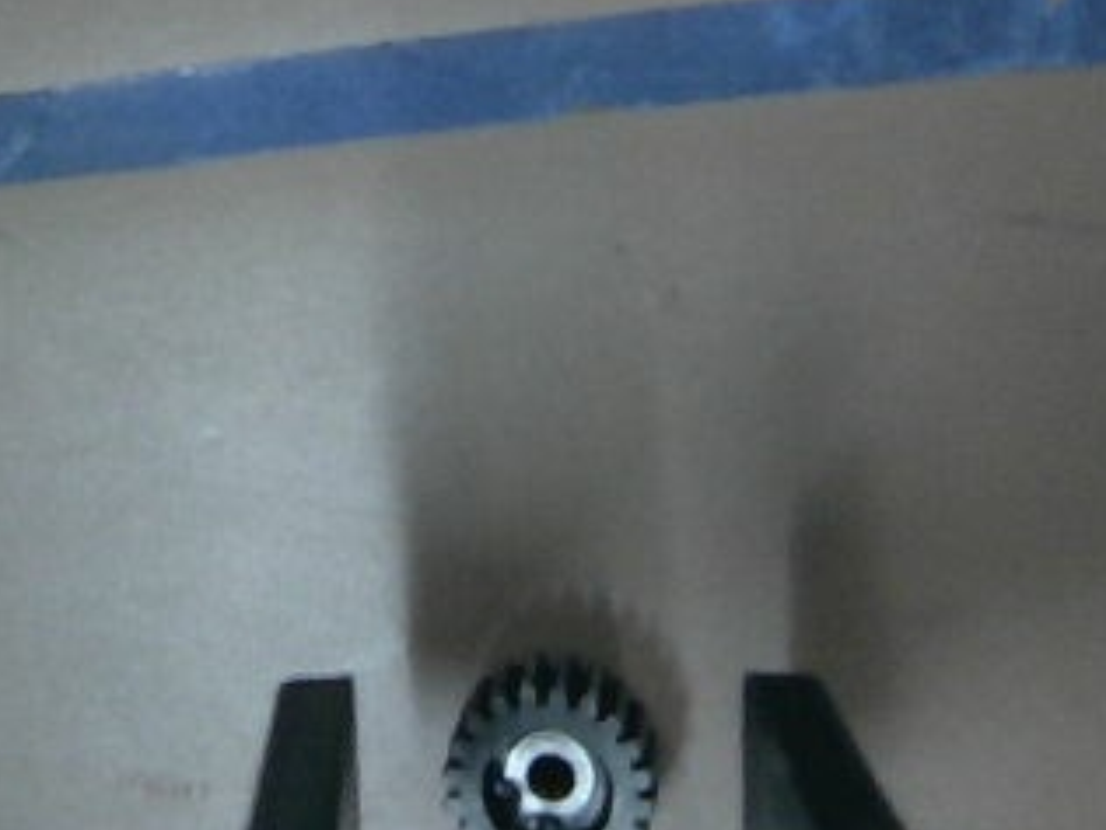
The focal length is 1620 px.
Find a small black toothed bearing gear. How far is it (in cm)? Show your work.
Position in the image: (547, 768)
Edge pixels: (450, 758), (655, 784)
Size in the image = √((655 - 450)² + (784 - 758)²) = 207 px
Real size ≈ 2.1 cm
Depth = focal length · real size / size in the image = 1620 · 2.1 / 207 = 16.4 cm
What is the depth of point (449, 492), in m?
0.171
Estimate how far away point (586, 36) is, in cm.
16.7
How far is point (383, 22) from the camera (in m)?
0.170
